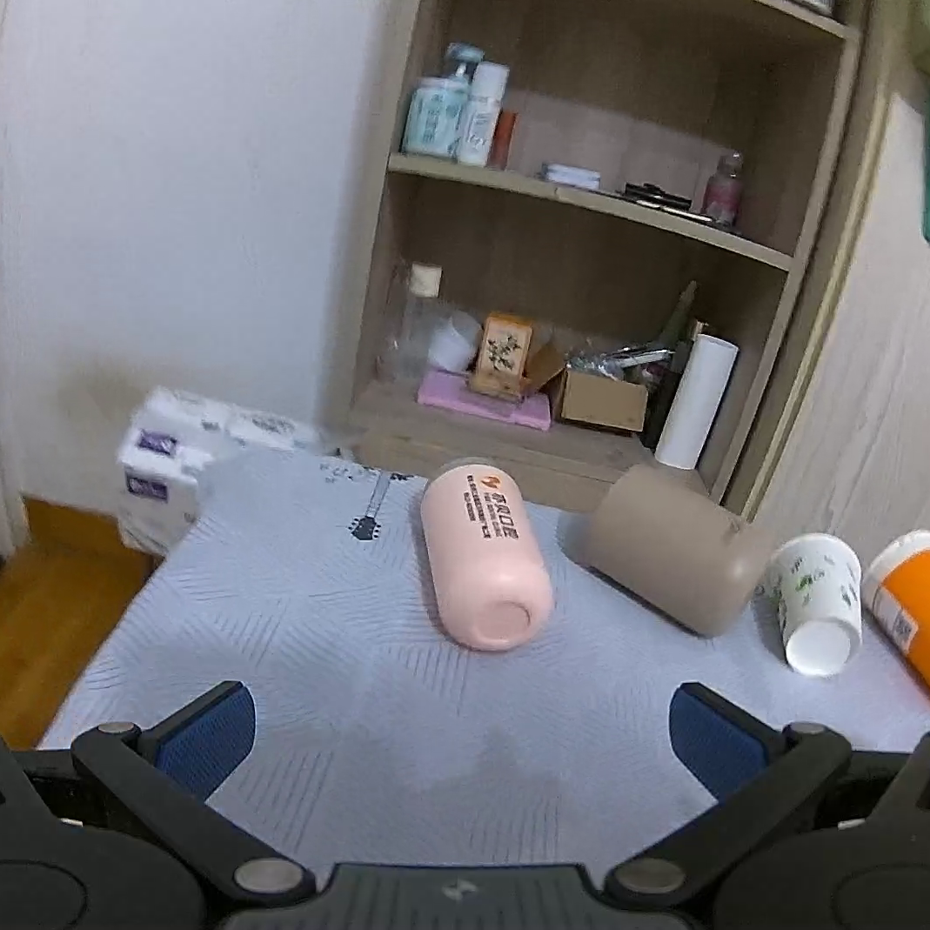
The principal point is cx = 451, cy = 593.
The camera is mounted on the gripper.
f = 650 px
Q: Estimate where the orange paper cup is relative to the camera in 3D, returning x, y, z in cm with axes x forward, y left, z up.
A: 39.2, -34.4, -4.4
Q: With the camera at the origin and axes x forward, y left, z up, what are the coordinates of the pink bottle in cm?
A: 31.9, -1.9, -2.3
